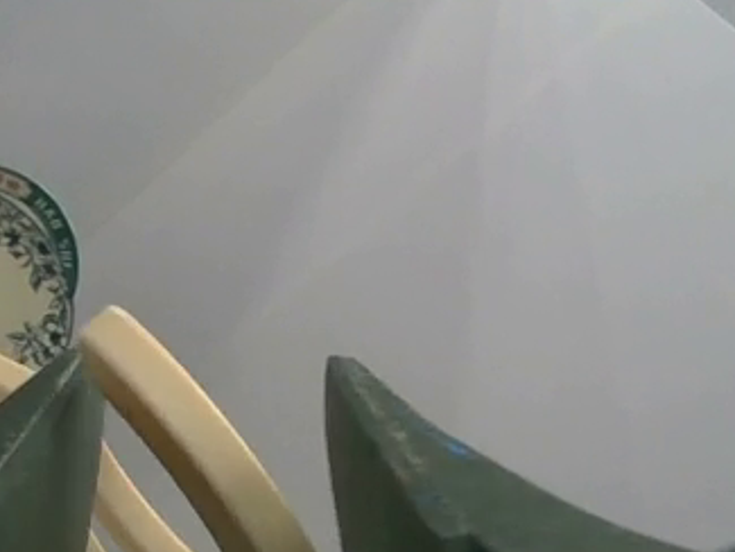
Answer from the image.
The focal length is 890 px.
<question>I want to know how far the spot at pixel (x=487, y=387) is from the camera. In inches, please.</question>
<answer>Close to 34.7 in.</answer>
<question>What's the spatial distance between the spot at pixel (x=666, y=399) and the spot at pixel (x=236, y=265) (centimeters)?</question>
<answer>roughly 46.6 cm</answer>
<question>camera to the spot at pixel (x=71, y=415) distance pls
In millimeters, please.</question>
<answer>I'd estimate 120 mm.</answer>
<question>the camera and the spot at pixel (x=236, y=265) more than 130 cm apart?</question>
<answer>no</answer>
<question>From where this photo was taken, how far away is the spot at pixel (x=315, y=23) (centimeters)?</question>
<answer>The camera is 103.7 cm from the spot at pixel (x=315, y=23).</answer>
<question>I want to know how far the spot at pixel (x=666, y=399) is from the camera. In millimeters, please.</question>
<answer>It's 825 mm away.</answer>
